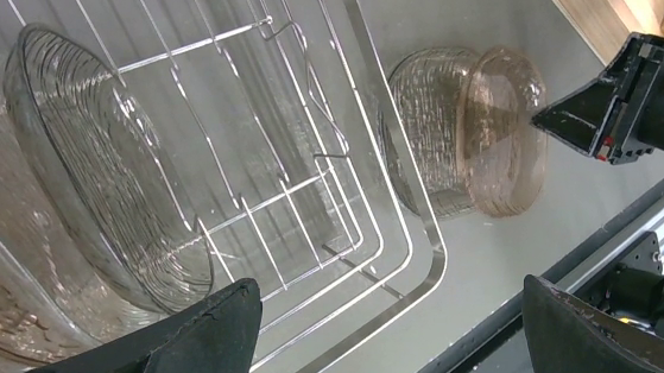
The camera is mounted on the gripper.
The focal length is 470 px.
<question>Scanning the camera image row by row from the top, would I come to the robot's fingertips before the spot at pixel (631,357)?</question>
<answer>Yes.</answer>
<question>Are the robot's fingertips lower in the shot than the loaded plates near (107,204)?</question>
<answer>Yes.</answer>
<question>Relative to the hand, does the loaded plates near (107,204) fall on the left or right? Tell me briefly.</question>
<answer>Should be left.</answer>
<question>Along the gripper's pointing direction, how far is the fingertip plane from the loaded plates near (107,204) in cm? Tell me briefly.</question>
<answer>11.7 cm in the pointing direction.</answer>
